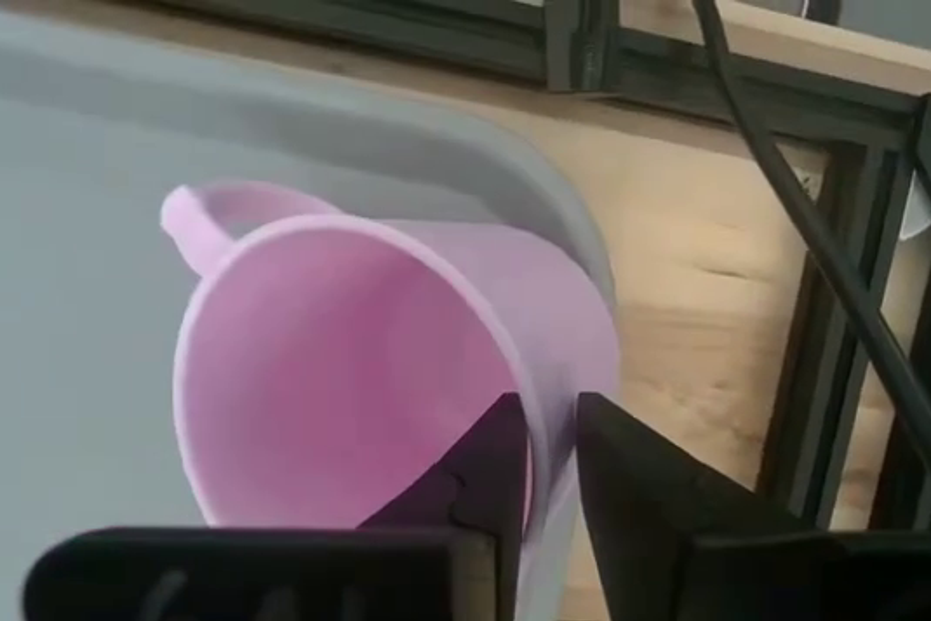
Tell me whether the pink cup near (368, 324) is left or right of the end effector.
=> left
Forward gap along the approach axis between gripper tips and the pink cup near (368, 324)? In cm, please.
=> about 4.8 cm
